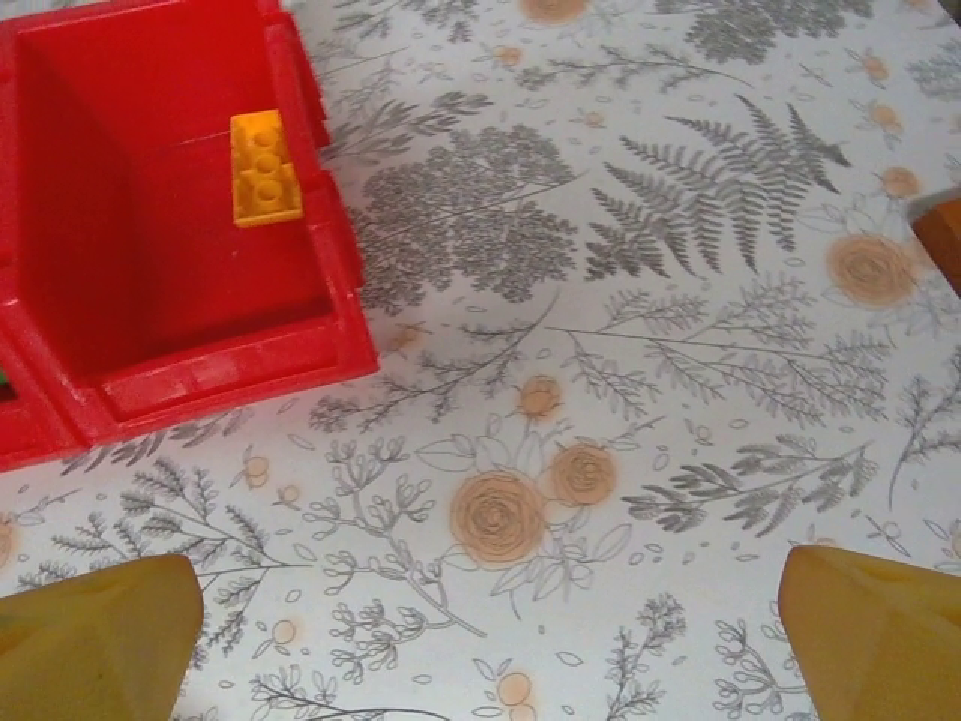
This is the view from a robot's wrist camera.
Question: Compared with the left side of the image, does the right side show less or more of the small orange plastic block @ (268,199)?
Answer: less

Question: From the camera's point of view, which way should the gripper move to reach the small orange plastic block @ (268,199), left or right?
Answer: left

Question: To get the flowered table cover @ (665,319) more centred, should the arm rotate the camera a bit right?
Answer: yes

